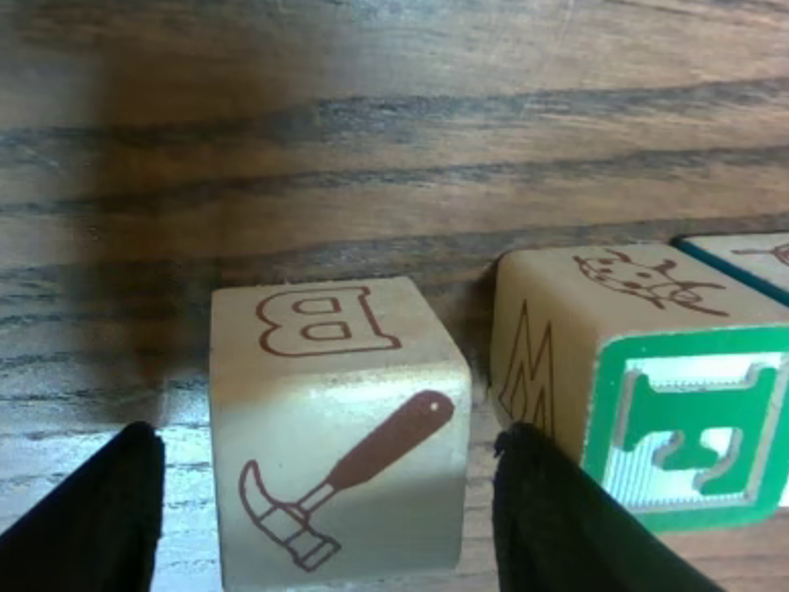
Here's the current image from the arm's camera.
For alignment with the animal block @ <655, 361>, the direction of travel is right.
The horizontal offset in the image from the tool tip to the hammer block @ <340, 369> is 0.3cm to the right.
